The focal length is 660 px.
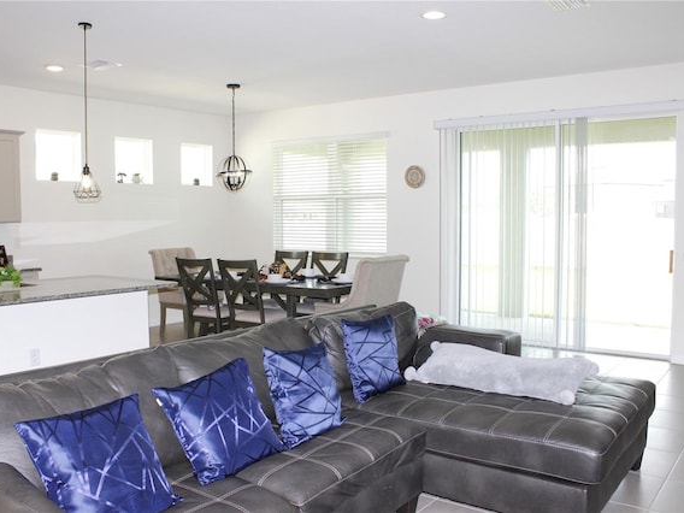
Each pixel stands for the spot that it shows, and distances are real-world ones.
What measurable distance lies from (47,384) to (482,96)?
5.78 meters

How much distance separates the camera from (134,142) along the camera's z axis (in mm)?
8034

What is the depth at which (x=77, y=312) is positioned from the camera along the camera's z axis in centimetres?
438

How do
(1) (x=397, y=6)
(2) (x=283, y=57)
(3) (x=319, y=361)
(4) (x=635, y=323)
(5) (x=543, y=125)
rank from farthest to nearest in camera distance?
(4) (x=635, y=323)
(5) (x=543, y=125)
(2) (x=283, y=57)
(1) (x=397, y=6)
(3) (x=319, y=361)

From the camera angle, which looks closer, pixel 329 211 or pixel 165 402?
pixel 165 402

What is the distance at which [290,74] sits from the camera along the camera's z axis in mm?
6284

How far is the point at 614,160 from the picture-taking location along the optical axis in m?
7.70

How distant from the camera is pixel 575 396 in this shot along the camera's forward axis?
3.19m

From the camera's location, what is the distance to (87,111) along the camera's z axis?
292 inches

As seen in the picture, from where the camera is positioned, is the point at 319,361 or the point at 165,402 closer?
the point at 165,402

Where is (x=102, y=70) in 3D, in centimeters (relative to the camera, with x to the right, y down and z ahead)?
(-220, -171, 603)

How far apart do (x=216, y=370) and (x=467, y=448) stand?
117 centimetres

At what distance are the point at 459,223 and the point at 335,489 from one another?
5.21 m

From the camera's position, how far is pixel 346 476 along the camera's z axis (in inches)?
93.4

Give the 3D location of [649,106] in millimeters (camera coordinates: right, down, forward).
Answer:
(2819, -1374, 6017)

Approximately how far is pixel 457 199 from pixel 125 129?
396 cm

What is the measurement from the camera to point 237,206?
9060 mm

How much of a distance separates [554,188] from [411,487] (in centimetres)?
454

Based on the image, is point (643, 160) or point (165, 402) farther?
point (643, 160)

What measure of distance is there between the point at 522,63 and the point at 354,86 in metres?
1.80

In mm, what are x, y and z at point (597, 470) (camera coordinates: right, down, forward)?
(1023, 855, 2625)

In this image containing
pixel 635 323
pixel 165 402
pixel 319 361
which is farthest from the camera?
pixel 635 323

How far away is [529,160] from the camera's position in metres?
6.71
